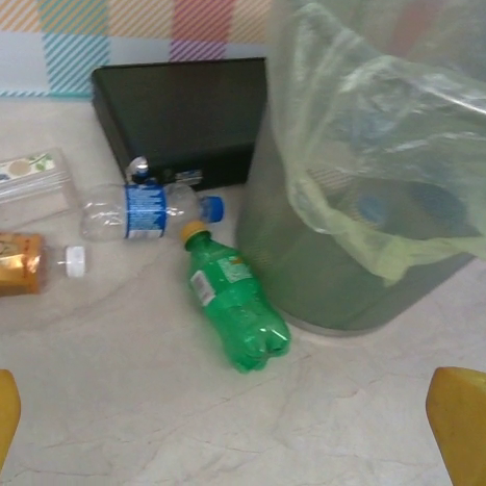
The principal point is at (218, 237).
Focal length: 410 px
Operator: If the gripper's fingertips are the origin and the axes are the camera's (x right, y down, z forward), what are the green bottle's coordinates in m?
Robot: [0.020, 0.026, 0.278]
